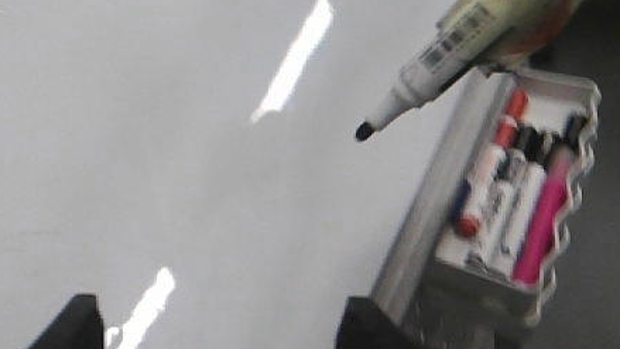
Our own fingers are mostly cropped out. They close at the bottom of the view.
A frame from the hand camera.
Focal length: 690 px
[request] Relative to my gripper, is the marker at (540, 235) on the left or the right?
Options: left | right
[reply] right
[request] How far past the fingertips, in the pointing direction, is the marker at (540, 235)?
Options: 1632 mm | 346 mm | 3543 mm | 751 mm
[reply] 346 mm
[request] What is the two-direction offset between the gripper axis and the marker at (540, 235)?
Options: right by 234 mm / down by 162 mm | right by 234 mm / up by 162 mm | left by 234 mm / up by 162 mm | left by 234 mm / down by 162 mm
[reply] right by 234 mm / down by 162 mm
